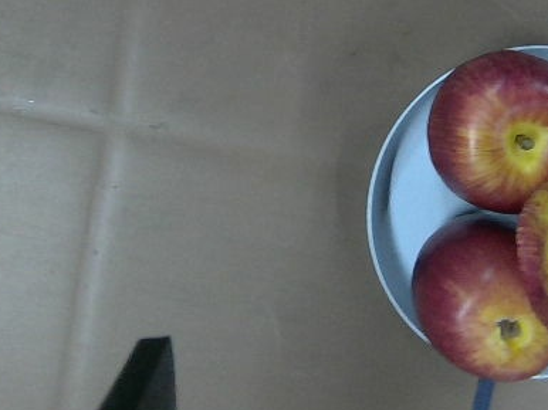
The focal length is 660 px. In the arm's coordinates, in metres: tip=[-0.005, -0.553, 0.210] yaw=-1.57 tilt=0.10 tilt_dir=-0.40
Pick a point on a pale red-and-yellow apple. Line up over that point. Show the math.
Pale red-and-yellow apple: at (510, 125)
Where the gripper would land: (333, 213)
Error right in the picture: about 0.077 m
Error up in the picture: about 0.049 m
Picture right, in the arm's axes = (cos(yaw), sin(yaw)) = (cos(-1.57), sin(-1.57)) = (0.001, -1.000)
Picture up, in the arm's axes = (-sin(yaw), cos(yaw)) = (1.000, 0.001)
Move = error right * picture right + error up * picture up = 0.077 * (0.001, -1.000) + 0.049 * (1.000, 0.001) = (0.049, -0.077) m
Target = tip + move = (-0.005, -0.553) + (0.049, -0.077) = (0.044, -0.630) m
Distance to move = sqrt(0.049^2 + (-0.077)^2) = 0.091 m
Lined up to begin with (within 0.02 m)? 0.091 >= 0.02, so no
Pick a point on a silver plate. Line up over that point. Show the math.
Silver plate: at (409, 200)
Where the gripper would land: (333, 213)
Error right in the picture: about 0.040 m
Error up in the picture: about 0.008 m
Picture right, in the arm's axes = (cos(yaw), sin(yaw)) = (cos(-1.57), sin(-1.57)) = (0.001, -1.000)
Picture up, in the arm's axes = (-sin(yaw), cos(yaw)) = (1.000, 0.001)
Move = error right * picture right + error up * picture up = 0.040 * (0.001, -1.000) + 0.008 * (1.000, 0.001) = (0.008, -0.040) m
Target = tip + move = (-0.005, -0.553) + (0.008, -0.040) = (0.003, -0.593) m
Distance to move = sqrt(0.008^2 + (-0.040)^2) = 0.041 m
Lined up to begin with (within 0.02 m)? 0.041 >= 0.02, so no
